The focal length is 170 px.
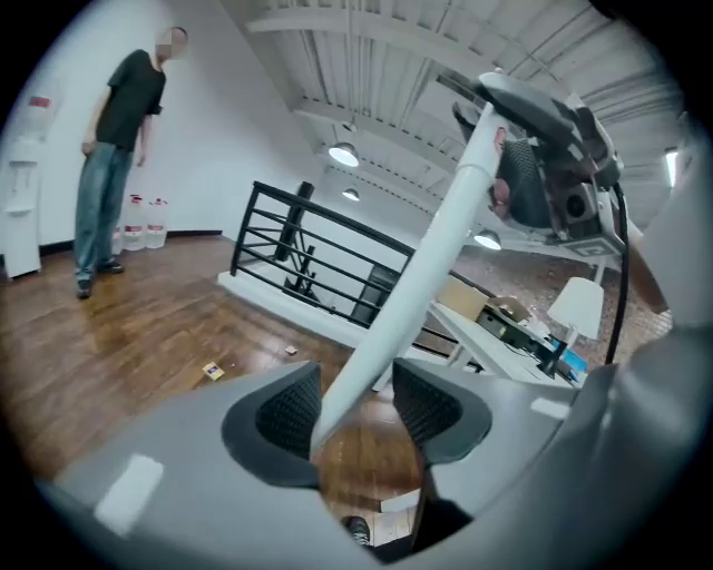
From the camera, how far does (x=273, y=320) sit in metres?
1.305

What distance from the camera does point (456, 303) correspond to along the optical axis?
72.6 cm

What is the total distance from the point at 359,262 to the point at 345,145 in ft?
14.773

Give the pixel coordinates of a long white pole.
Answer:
[423,267]

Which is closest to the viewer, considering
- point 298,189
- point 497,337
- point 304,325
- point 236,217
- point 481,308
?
point 497,337

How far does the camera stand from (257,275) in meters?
1.406

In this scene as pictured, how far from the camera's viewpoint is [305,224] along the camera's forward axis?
603.6cm

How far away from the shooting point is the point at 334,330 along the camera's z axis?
1.443 metres

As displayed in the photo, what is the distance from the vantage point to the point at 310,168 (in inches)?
173.57

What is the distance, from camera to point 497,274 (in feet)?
11.826

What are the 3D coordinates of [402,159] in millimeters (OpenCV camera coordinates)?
(1065, -2825, 3375)

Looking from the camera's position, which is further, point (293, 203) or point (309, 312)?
point (309, 312)

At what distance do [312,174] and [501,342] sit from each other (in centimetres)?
588.2

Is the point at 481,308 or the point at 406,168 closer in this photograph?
the point at 481,308

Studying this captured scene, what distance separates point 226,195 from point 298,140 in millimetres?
2130

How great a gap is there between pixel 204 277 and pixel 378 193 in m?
6.104

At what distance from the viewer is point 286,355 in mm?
1032

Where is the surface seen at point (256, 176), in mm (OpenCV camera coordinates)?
(-1909, -1981, 2627)
